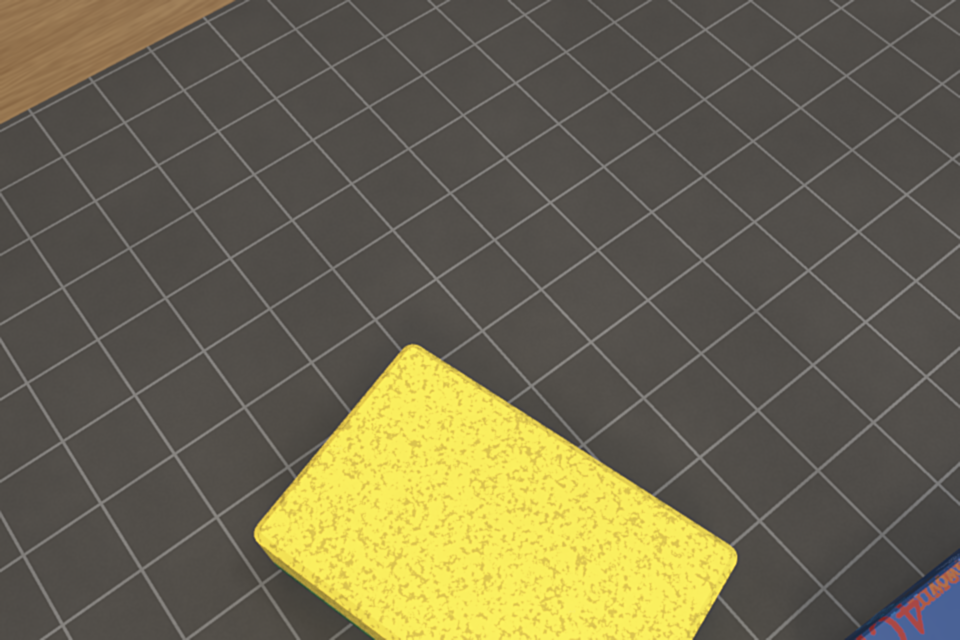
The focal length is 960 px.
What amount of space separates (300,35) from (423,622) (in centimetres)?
22.7

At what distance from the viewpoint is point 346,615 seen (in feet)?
0.811

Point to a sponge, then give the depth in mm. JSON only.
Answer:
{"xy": [483, 525], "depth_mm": 241}

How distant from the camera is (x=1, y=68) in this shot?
121.8 centimetres

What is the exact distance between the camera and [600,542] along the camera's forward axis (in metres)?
0.239

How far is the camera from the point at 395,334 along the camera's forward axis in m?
0.300

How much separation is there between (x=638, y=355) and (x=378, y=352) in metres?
0.080

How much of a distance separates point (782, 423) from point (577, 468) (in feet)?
0.245

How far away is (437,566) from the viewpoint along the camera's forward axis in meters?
0.236

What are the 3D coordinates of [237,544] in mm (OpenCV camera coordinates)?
(-68, 63, 269)

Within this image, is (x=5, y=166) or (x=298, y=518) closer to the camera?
(x=298, y=518)

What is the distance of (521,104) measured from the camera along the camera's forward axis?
0.343 metres

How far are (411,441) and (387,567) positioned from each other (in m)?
0.033

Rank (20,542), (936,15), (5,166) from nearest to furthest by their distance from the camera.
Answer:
(20,542), (5,166), (936,15)

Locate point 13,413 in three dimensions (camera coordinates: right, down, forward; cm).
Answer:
(-14.0, 2.8, 28.8)

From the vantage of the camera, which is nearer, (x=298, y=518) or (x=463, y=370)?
(x=298, y=518)

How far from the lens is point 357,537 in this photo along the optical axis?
24.0 centimetres

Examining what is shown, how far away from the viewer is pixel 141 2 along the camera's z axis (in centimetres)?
127.1
